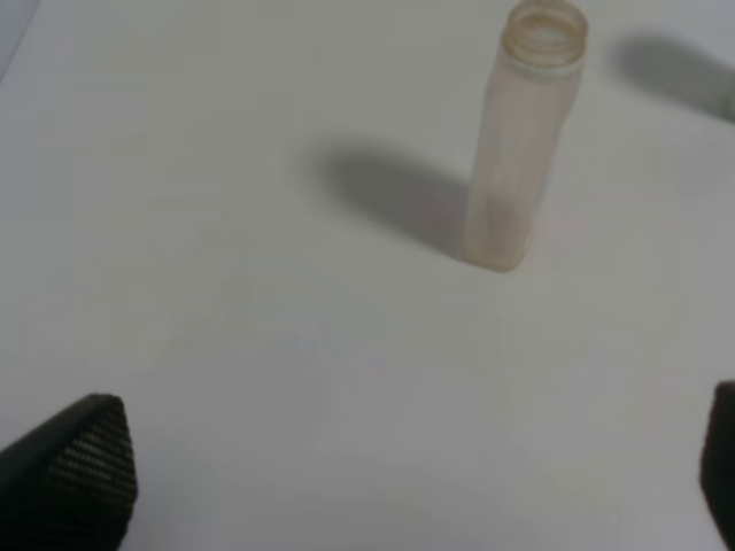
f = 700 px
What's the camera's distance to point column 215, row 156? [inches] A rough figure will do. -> roughly 19 inches
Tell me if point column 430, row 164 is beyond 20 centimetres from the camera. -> yes
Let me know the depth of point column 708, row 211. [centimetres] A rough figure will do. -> roughly 46 centimetres
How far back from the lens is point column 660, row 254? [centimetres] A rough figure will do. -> roughly 44 centimetres
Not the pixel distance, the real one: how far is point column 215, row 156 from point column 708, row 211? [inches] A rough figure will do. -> roughly 13 inches
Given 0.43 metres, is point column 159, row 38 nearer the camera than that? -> no
